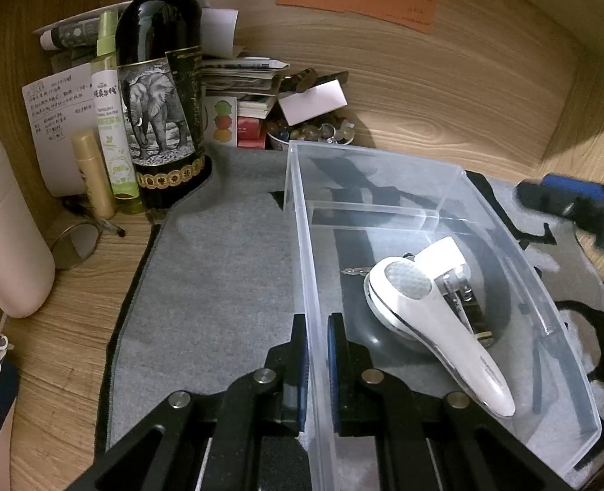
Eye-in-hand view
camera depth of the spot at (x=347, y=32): 278 mm.
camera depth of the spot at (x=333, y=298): 199 mm.
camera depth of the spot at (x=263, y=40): 286 mm.
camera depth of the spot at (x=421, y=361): 166 mm.
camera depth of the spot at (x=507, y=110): 330 mm.
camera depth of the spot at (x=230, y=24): 181 mm.
